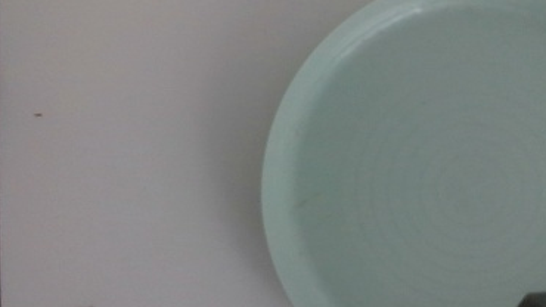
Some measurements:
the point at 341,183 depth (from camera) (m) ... 0.30
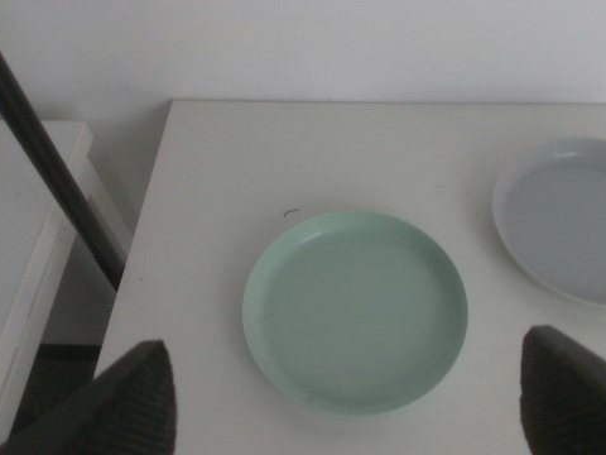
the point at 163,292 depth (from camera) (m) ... 0.52
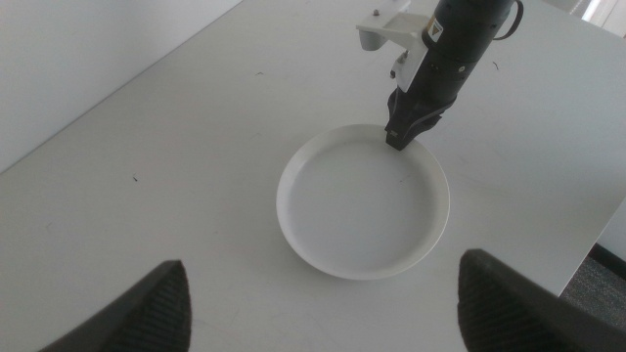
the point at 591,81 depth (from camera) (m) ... 0.59
